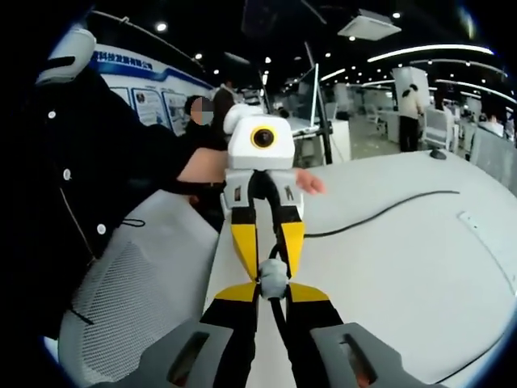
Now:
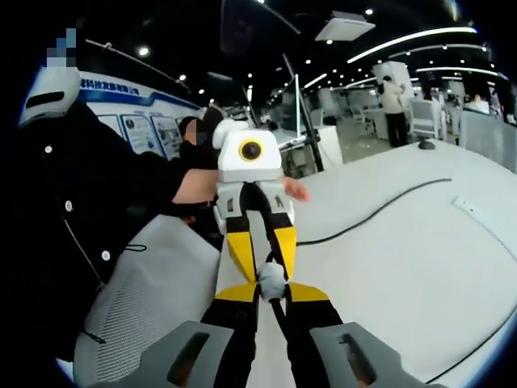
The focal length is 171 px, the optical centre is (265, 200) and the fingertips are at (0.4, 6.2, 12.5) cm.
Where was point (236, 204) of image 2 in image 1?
[244, 193]
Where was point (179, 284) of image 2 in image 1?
[175, 263]
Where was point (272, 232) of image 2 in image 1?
[279, 226]
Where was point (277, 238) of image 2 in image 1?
[284, 233]
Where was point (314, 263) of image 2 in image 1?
[318, 257]
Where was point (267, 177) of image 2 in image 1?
[279, 166]
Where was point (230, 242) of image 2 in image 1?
[234, 233]
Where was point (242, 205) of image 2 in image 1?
[250, 194]
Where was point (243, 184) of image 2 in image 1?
[253, 172]
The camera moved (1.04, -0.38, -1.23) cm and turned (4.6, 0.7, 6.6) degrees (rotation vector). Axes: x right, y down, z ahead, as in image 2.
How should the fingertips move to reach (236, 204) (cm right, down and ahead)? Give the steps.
Same point in image 1: (244, 193)
Lens distortion: small
Without the rotation = (244, 193) rotated by (-4.6, -0.7, -6.6) degrees = (242, 209)
Parallax in x = 242 - 236 = 6 px, too small to triangulate
Depth ≈ 17.6 cm
Right of the camera = (x - centre x) · depth / focal length = (236 - 265) · 17.6 / 171 = -3.0 cm
Down from the camera = (y - centre y) · depth / focal length = (204 - 200) · 17.6 / 171 = 0.4 cm
Offset = (right, down, depth) - fingertips = (-3.0, 0.4, 17.6) - (0.4, 6.2, 12.5) = (-3.4, -5.8, 5.1) cm
Between the fingers? no
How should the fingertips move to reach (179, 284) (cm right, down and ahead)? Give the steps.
Same point in image 1: (175, 263)
Lens distortion: too large to triangulate
Depth ≈ 26.4 cm
Right of the camera ≈ -15.9 cm
Down from the camera ≈ 15.6 cm
Offset = (right, down, depth) - fingertips = (-15.9, 15.6, 26.4) - (0.4, 6.2, 12.5) = (-16.3, 9.4, 13.9) cm
Between the fingers? no
